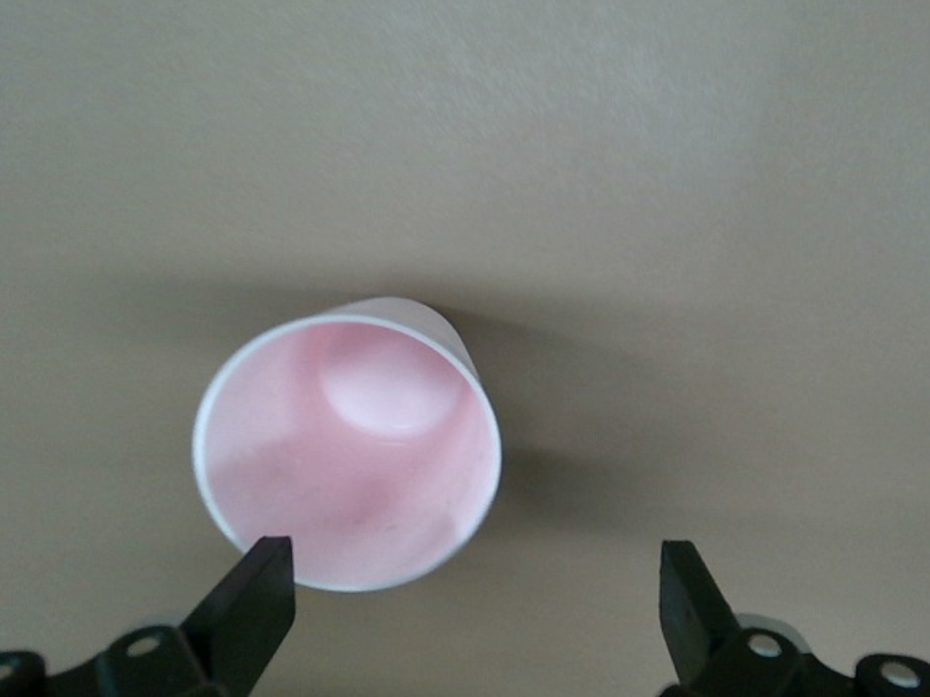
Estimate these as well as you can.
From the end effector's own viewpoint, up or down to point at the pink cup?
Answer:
up
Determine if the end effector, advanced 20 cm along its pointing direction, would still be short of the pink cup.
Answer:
nope
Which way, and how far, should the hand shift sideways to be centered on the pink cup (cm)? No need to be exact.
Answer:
left 5 cm
